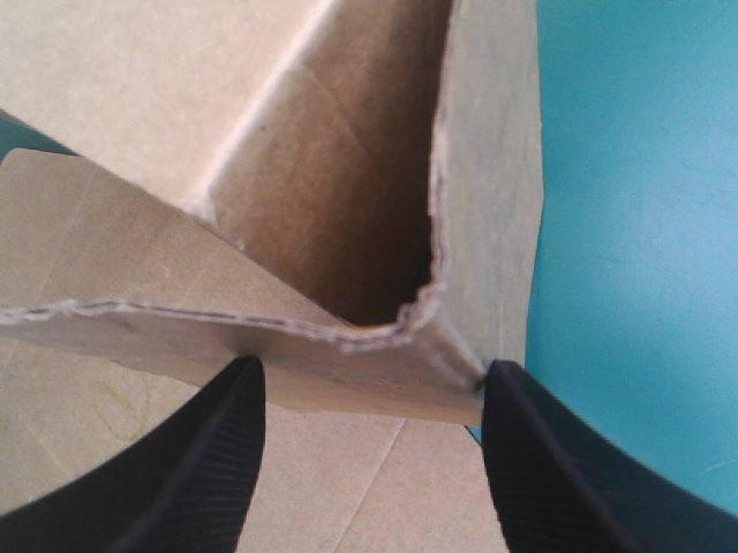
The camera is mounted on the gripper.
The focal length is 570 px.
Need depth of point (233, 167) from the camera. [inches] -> About 3.5 in
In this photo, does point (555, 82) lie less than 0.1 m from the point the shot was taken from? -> No
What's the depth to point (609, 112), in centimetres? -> About 24.6 cm
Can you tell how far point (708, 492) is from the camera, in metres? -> About 0.215 m
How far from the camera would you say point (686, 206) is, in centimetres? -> About 22.9 cm
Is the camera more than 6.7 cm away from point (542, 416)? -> Yes
